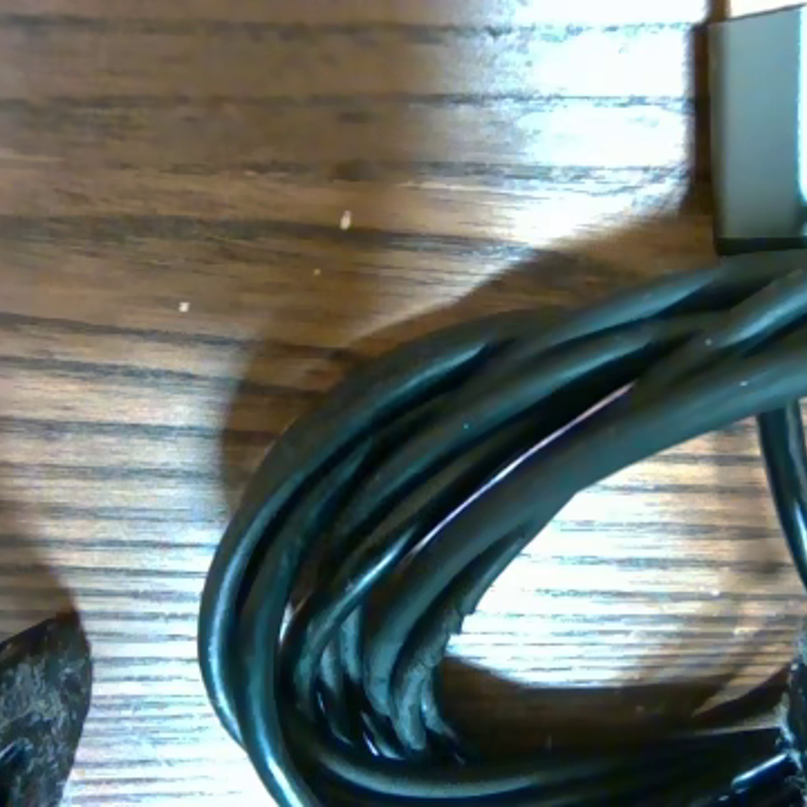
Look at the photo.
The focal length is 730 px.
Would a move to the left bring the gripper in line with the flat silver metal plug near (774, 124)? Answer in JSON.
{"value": false}
